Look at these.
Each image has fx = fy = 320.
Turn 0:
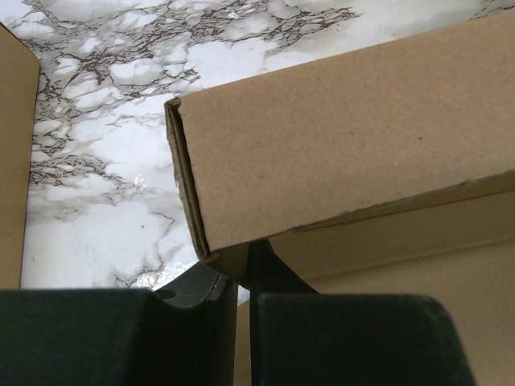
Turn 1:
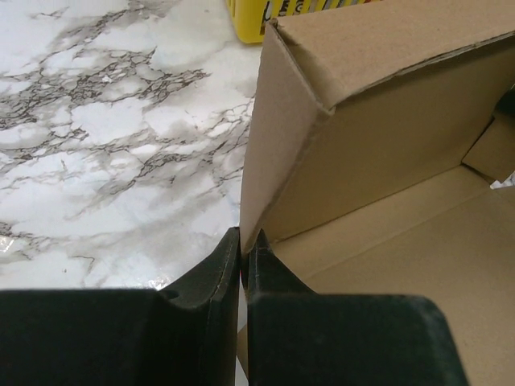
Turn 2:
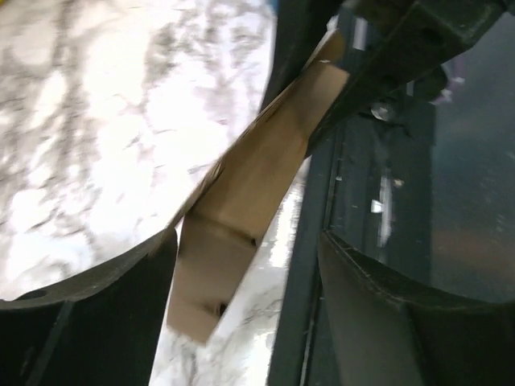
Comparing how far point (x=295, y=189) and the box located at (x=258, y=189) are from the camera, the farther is point (x=295, y=189).
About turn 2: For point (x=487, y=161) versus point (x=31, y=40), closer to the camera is point (x=31, y=40).
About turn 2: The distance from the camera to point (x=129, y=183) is 32.0 cm.
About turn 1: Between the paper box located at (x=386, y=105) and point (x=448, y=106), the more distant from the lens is point (x=448, y=106).
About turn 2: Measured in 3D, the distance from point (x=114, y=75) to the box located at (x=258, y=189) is 29.9 cm.
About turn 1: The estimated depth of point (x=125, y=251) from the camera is 23.4 cm.
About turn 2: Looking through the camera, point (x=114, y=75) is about 35.6 cm away.
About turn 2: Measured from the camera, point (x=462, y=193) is 39.5 cm away.
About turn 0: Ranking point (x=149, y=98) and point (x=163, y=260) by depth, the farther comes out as point (x=149, y=98).
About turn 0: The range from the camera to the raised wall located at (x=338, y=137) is 5.3 cm.
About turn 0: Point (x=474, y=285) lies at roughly 16.7 cm from the camera.
